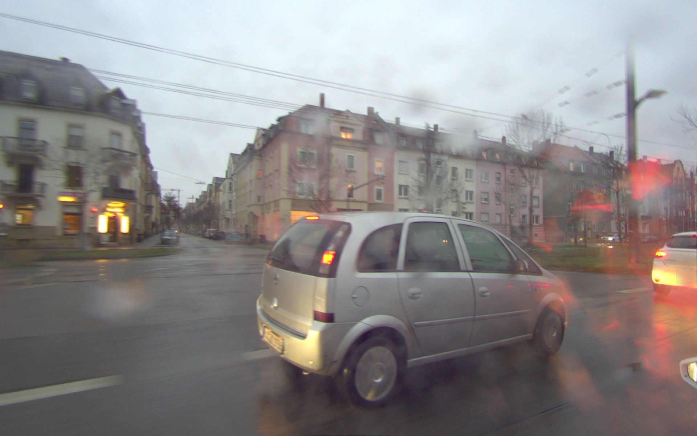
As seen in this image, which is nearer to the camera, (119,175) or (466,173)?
(119,175)

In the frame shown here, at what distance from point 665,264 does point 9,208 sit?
137 ft

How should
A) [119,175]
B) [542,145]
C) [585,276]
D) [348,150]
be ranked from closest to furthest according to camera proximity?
[585,276], [542,145], [119,175], [348,150]

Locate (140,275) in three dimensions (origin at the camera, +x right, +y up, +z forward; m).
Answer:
(-5.36, -1.34, 9.09)

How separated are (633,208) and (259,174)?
42283mm

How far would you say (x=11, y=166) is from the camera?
29905 mm

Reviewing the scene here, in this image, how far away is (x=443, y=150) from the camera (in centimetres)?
5065

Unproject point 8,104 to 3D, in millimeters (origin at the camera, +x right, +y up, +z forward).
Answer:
(-28671, 9353, 29866)

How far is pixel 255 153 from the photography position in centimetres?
4913

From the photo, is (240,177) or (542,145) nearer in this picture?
(542,145)

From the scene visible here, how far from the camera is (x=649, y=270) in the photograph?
8.09 m

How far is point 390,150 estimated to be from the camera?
47.1m

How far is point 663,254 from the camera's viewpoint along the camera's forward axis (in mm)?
7863

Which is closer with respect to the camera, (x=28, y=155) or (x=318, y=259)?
(x=318, y=259)

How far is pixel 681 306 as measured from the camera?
24.6 ft

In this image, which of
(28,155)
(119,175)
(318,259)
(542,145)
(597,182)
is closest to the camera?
(318,259)

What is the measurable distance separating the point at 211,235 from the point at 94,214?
32527 millimetres

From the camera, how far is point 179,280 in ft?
28.1

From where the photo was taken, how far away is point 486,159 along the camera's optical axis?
55109 mm

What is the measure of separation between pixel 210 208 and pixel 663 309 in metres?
65.7

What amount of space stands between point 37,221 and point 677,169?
6504 centimetres

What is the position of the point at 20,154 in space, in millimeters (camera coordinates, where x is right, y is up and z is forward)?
(-27958, 5373, 30191)

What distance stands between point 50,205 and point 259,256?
3818 cm
